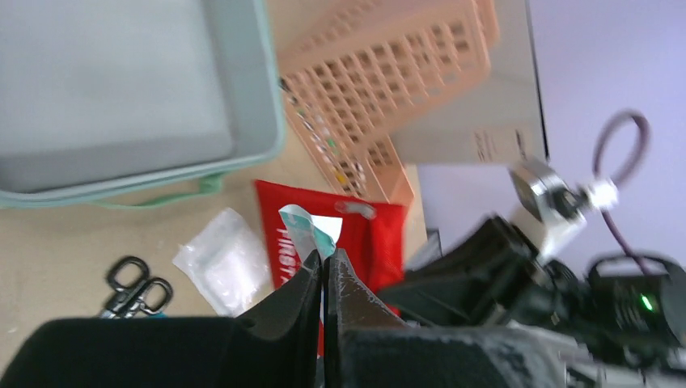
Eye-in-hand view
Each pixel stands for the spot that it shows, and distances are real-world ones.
Measured point to point, pixel (x=152, y=44) and pixel (x=624, y=307) are 18.2 inches apart.
Measured point to point, pixel (x=431, y=95) and pixel (x=44, y=309) are 15.7 inches apart.
Measured point to point, pixel (x=82, y=87) and pixel (x=664, y=84) are 33.8 inches apart.
Of pixel (x=664, y=84) and pixel (x=184, y=255), the one sitting further away is pixel (x=664, y=84).
